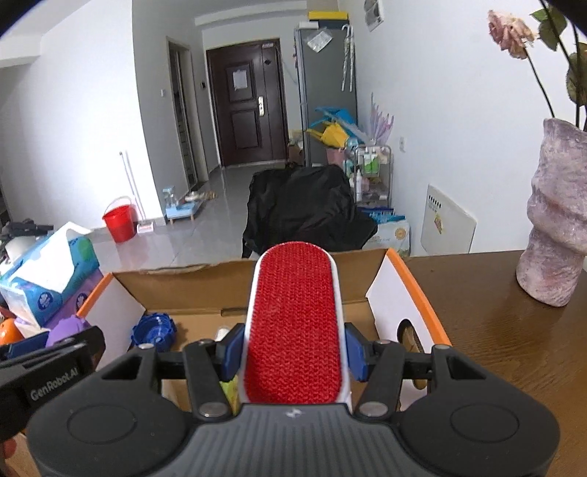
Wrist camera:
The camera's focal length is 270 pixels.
Which object, pixel 261,93 or the blue notched lid near 154,330, has more distance to the camera? Answer: Pixel 261,93.
Pixel 194,181 is how far from the camera? Answer: ~11.0 feet.
Which is nearer to the camera, would you say: pixel 272,424 or pixel 283,113? Answer: Pixel 272,424.
